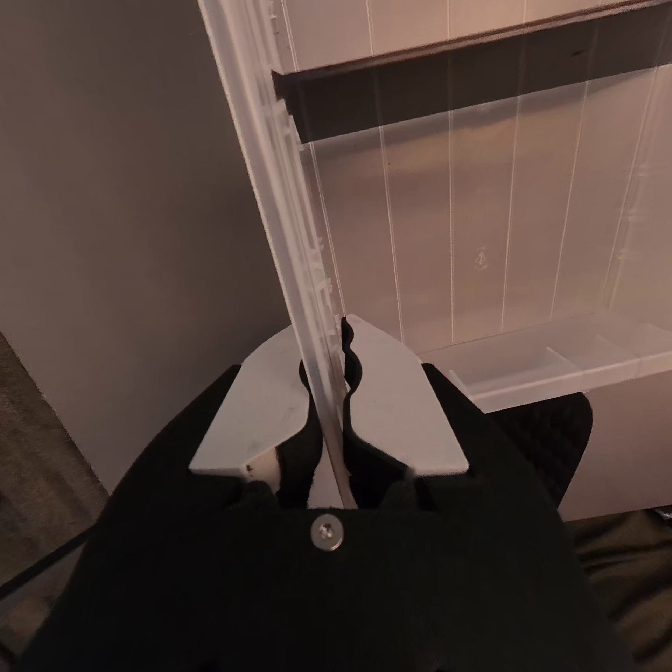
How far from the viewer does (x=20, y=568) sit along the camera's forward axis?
1.308 metres

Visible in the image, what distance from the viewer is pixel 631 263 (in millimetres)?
178

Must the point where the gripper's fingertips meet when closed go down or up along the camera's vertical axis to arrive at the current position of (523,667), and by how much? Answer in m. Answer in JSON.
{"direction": "down", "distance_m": 0.051}

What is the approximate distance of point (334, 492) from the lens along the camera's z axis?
0.242 metres

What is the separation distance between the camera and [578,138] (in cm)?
14.6

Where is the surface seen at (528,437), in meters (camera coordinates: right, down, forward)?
(0.147, 0.077, 0.215)

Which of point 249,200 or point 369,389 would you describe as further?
point 249,200

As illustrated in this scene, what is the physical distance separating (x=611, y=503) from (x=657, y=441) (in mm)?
87

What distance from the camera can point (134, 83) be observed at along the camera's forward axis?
4.75 inches

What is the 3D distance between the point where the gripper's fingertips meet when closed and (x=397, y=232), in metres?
0.062

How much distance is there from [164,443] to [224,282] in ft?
0.360

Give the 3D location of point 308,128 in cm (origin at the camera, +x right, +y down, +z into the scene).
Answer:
(-1.1, -8.4, 11.5)

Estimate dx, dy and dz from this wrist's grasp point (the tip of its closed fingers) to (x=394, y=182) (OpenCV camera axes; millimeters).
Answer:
(31, -72, 2)

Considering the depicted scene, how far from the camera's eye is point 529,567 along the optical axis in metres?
0.048

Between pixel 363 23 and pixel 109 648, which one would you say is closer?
pixel 109 648

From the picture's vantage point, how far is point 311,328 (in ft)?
0.257

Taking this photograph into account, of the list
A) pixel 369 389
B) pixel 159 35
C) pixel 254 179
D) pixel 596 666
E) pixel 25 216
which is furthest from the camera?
pixel 25 216

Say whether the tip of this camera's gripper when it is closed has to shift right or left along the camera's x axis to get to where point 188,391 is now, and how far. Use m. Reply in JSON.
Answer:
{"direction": "left", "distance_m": 0.097}

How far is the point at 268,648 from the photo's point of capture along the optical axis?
38 millimetres

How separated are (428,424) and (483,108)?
155mm

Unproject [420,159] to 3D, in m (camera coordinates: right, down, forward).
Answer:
(0.043, -0.090, 0.143)

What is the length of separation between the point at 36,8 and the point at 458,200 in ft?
0.638

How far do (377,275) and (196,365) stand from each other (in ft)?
0.417

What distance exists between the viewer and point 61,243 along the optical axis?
0.143m

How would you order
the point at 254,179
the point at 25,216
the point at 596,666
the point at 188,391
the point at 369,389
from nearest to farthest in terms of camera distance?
the point at 596,666
the point at 254,179
the point at 369,389
the point at 25,216
the point at 188,391

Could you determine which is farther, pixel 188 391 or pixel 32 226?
pixel 188 391

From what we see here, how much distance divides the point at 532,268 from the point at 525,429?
0.120 meters
